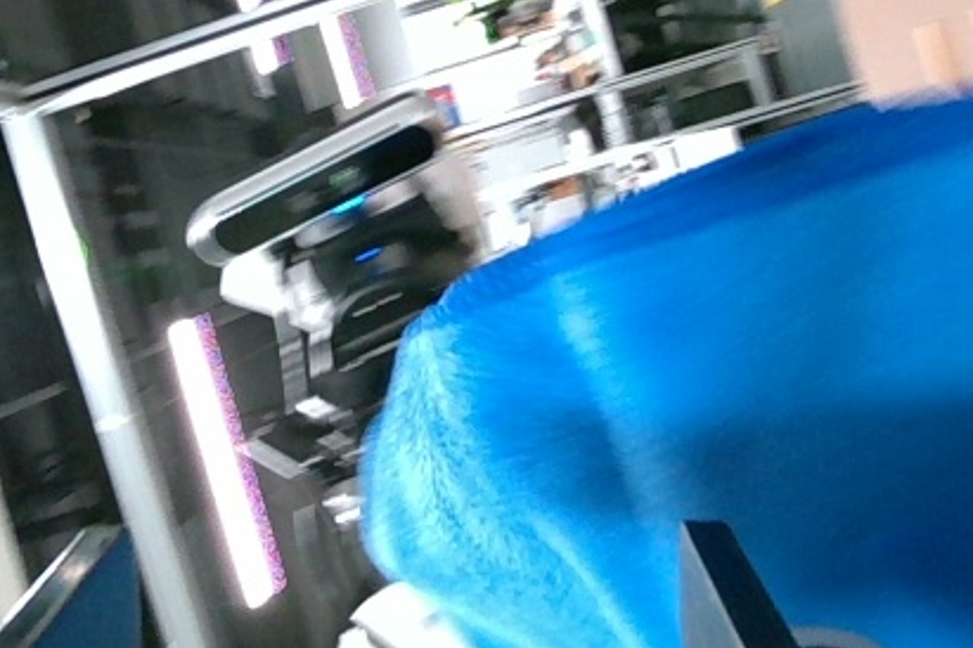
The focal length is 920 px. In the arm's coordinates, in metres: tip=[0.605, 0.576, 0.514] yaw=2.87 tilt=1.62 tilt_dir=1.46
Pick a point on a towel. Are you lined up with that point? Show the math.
Towel: pixel (933, 346)
Going straight down, the gripper lands at: (663, 472)
Error right in the picture: about -0.012 m, ignoring height (the point only appears right of the landing spot because of the viewpoint)
Error up in the picture: about 0.002 m
Picture right, in the arm's axes = (cos(yaw), sin(yaw)) = (cos(2.87), sin(2.87)) = (-0.963, 0.268)
Picture up, in the arm's axes = (-sin(yaw), cos(yaw)) = (-0.268, -0.963)
Move = error right * picture right + error up * picture up = -0.012 * (-0.963, 0.268) + 0.002 * (-0.268, -0.963) = (0.011, -0.005) m
Target = tip + move = (0.605, 0.576) + (0.011, -0.005) = (0.616, 0.571) m
Distance to move = sqrt(0.011^2 + (-0.005)^2) = 0.012 m
Lined up (within 0.02 m)? 0.012 < 0.02, so yes
